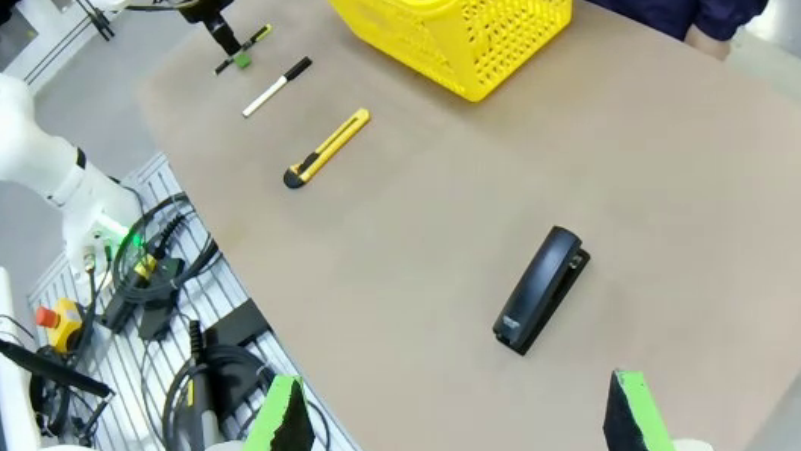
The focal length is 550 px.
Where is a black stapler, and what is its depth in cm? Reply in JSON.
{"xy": [559, 261], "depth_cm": 48.1}
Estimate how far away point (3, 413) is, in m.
0.763
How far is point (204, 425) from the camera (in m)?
0.656
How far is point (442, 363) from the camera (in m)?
0.517
